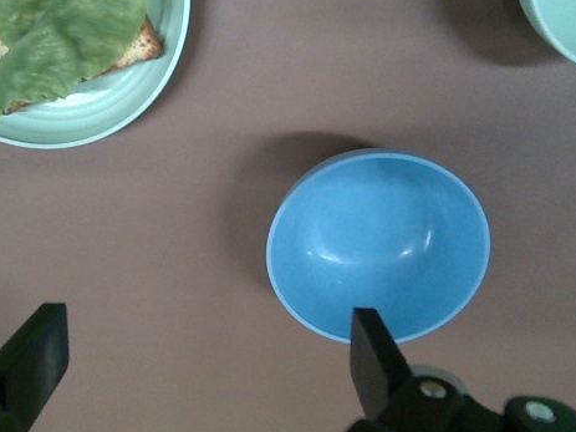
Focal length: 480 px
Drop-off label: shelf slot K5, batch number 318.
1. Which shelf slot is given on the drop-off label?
The drop-off label gives shelf slot K5.
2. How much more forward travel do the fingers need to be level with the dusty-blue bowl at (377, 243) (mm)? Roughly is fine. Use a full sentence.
Along the gripper's pointing direction, the dusty-blue bowl at (377, 243) lies ahead of the fingertips by 176 millimetres.
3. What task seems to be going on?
The gripper seems to be reaching for a bowl, perhaps to pick it up.
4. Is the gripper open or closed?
It is open.
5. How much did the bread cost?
I can't tell the price of the bread from the photo.
